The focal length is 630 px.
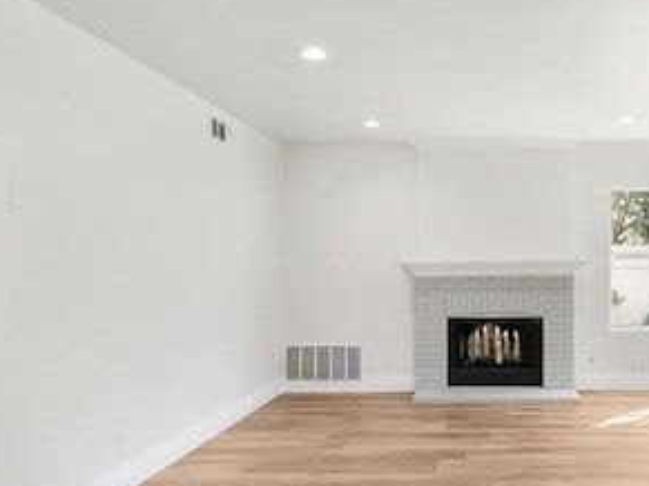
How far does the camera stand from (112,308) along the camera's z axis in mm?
3551

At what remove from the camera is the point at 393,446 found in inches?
166

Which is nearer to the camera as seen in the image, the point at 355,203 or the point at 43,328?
the point at 43,328

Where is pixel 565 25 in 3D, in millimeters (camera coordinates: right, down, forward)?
(1143, -1028, 2899)

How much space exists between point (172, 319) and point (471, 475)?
2.06 meters

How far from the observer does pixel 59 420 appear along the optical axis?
3128mm

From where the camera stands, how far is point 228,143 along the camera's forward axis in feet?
16.7

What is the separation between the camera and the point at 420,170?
239 inches

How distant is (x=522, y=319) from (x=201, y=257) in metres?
3.04

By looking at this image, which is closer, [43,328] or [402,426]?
[43,328]

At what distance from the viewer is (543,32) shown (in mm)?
3002

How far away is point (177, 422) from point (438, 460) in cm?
166

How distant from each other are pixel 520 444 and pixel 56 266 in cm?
296

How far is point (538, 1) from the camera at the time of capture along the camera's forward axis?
8.69 ft

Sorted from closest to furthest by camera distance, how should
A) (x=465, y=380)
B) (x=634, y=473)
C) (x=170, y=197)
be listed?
(x=634, y=473)
(x=170, y=197)
(x=465, y=380)

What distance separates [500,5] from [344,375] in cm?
415

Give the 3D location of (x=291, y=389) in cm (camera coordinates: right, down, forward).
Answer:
(-28, 142, 622)

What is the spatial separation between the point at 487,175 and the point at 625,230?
1.46 meters

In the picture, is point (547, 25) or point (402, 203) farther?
point (402, 203)

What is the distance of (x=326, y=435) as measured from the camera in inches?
180

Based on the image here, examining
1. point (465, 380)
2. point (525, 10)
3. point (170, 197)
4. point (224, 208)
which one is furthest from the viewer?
point (465, 380)

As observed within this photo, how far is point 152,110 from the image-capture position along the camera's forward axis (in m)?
4.02

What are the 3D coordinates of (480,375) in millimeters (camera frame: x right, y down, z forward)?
(1502, 1272, 5836)
